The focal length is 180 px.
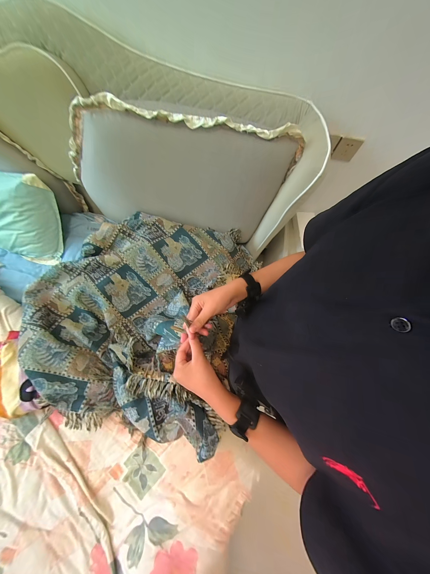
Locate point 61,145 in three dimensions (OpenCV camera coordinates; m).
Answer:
(-0.574, -0.526, 0.674)

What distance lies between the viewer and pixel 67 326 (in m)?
0.682

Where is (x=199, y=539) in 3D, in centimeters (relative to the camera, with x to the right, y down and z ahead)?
(-4.7, 73.7, 52.7)

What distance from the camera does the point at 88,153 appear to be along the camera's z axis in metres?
0.645

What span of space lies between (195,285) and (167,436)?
525 millimetres

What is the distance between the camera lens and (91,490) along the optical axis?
1.873ft

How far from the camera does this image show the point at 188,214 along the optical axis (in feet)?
2.649

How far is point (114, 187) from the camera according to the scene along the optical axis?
0.739 metres

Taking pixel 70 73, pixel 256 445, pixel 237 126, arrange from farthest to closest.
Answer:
pixel 70 73 > pixel 237 126 > pixel 256 445

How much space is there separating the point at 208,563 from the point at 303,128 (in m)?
1.334

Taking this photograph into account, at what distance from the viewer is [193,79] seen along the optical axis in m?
0.570

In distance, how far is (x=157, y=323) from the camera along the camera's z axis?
19.59 inches

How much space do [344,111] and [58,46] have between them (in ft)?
2.878

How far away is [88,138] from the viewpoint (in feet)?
1.966

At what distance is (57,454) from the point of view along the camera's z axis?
1.959 ft

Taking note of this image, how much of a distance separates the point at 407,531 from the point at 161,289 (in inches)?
30.73

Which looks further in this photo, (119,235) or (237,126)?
(119,235)

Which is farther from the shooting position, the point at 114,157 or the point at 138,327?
the point at 138,327

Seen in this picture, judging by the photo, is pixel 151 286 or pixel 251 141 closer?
pixel 251 141

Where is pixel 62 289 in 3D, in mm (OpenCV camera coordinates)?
(-604, 11, 714)

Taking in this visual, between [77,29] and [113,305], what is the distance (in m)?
0.829

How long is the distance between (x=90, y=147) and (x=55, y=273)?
1.568 ft

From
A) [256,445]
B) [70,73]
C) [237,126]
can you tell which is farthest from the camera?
[70,73]
